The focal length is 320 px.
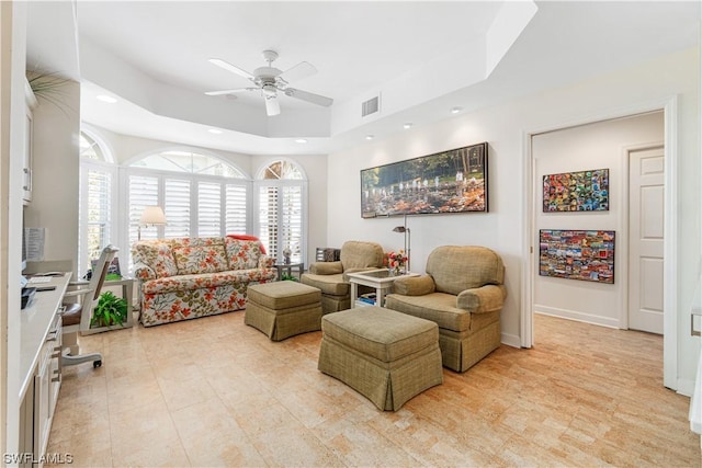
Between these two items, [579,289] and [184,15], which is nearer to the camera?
[184,15]

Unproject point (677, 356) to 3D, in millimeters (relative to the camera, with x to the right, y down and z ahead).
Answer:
(2337, 880, 2316)

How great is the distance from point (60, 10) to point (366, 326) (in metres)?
2.84

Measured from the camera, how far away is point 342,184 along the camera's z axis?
5.43 meters

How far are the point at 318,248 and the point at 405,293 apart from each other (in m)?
2.60

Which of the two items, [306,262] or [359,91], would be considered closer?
[359,91]

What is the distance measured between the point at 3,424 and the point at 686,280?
3473 mm

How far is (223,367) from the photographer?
8.83 ft

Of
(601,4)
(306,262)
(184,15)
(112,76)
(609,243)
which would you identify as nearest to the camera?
(601,4)

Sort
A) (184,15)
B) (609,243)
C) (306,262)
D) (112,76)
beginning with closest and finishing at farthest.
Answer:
(184,15)
(112,76)
(609,243)
(306,262)

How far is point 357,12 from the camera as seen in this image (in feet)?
8.11

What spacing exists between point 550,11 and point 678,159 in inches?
57.3

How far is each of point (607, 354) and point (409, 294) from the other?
1877 mm

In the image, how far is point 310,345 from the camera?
3193 mm

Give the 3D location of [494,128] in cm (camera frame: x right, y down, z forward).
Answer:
(149, -110, 337)

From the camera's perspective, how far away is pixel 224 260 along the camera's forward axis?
4766 millimetres

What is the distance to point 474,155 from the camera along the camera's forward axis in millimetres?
3457

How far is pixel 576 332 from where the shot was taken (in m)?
3.61

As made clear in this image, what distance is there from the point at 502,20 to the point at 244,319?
155 inches

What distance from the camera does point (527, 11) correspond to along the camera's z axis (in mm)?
2020

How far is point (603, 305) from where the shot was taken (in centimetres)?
387

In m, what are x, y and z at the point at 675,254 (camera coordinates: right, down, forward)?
(2.33, 0.15, 2.33)

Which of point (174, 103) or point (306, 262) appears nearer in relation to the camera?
point (174, 103)
